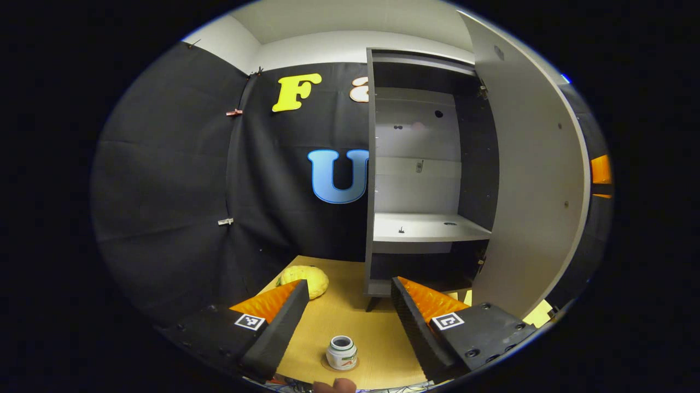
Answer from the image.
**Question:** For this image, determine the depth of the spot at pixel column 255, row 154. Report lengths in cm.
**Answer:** Approx. 87.3 cm

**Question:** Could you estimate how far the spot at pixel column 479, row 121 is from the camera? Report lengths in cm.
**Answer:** Approx. 42.1 cm

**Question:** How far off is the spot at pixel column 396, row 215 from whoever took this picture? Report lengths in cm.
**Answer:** Approx. 65.0 cm

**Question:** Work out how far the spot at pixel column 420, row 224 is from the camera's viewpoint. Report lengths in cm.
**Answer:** Approx. 52.6 cm

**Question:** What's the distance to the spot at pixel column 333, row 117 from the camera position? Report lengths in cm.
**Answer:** Approx. 85.9 cm

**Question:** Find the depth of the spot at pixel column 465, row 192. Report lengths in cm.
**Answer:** Approx. 59.3 cm

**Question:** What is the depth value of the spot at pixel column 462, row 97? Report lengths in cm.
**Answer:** Approx. 49.0 cm

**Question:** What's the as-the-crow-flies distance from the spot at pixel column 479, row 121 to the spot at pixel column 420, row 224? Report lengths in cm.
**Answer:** Approx. 46.6 cm

